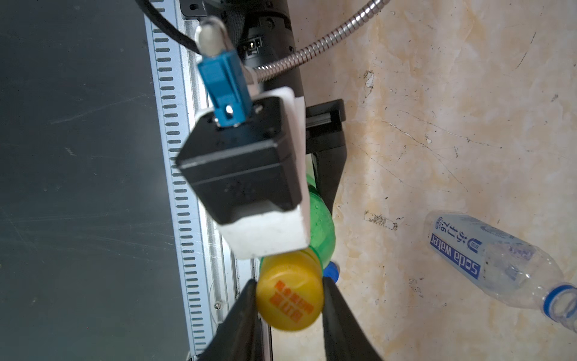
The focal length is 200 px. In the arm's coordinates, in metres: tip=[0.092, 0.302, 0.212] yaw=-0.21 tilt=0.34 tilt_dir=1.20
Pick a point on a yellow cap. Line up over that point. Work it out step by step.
Yellow cap: at (289, 301)
Where the gripper would land: (291, 293)
Offset right in the image ≈ -0.002 m
Offset up in the image ≈ 0.005 m, after correcting for the viewing angle (in raw pixels, the point is below the landing spot)
Image right, in the arm's axes = (cos(yaw), sin(yaw)) = (cos(-0.21), sin(-0.21)) = (0.978, -0.208)
Image up, in the arm's axes = (-sin(yaw), cos(yaw)) = (0.208, 0.978)
Move = offset right * image right + offset up * image up = -0.002 * (0.978, -0.208) + 0.005 * (0.208, 0.978) = (-0.001, 0.005) m
Goal = tip + move = (0.092, 0.302) + (-0.001, 0.005) = (0.091, 0.307) m
Distance to move = sqrt((-0.001)^2 + 0.005^2) = 0.005 m
Lined up before the move (within 0.02 m)? 0.005 < 0.02, so yes
